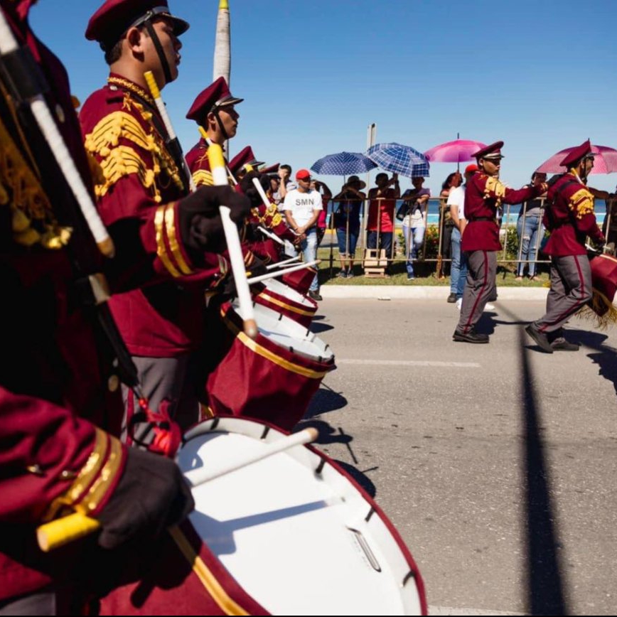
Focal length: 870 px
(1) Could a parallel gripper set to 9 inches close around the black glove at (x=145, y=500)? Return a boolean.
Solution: True
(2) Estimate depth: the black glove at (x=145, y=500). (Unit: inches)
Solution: Approximately 43.9 inches.
